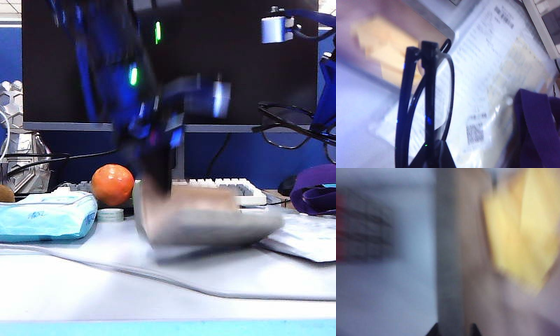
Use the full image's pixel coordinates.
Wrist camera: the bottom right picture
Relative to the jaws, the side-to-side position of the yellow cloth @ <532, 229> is 5.4 centimeters to the right.
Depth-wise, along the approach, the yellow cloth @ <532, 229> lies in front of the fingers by 8.1 centimeters.
